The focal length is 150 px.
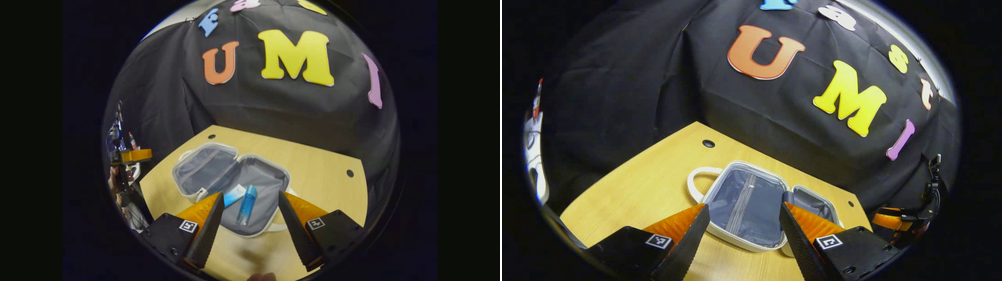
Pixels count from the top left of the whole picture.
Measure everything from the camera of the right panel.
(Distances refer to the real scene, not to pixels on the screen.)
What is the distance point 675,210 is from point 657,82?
62.0cm

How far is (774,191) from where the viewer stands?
386mm

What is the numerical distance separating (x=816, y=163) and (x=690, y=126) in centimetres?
61.8

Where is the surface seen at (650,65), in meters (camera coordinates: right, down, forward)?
(-0.445, -0.383, 0.441)

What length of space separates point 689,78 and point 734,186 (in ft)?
1.852

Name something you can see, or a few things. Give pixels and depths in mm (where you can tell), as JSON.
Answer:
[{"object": "small suitcase", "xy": [740, 193], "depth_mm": 326}, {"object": "wooden table", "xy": [653, 183], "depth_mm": 267}, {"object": "white handle", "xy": [695, 180]}]

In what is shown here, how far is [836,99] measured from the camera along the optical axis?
1.754 ft

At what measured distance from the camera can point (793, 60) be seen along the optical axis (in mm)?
504

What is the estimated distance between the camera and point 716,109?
2.033ft

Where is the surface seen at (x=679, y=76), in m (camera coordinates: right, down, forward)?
(-0.341, -0.349, 0.562)

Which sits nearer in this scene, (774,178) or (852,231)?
(852,231)

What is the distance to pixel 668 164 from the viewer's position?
0.349 meters

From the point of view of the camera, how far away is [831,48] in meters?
0.444

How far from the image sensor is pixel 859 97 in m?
0.506

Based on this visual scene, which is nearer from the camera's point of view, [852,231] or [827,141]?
[852,231]

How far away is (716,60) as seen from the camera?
530 millimetres

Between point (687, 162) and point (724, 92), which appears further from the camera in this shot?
point (724, 92)

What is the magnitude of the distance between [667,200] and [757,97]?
524 millimetres
